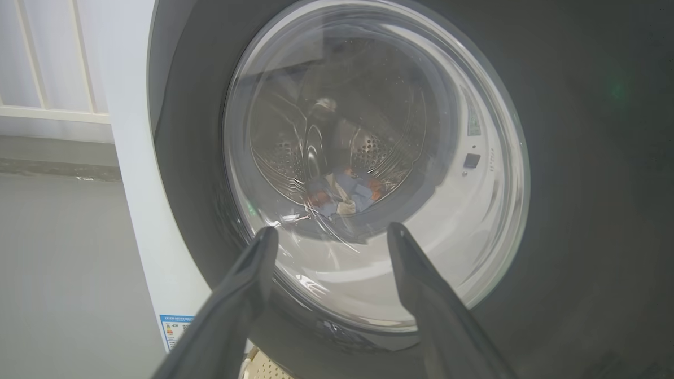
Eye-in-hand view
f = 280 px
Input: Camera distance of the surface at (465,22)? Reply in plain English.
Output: The surface at (465,22) has a depth from the camera of 28.9 cm.
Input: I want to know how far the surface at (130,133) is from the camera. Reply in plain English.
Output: The distance between the lens and the surface at (130,133) is 33.1 cm.
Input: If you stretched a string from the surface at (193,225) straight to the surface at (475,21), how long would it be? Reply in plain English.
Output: The distance of the surface at (193,225) from the surface at (475,21) is about 41.9 cm.
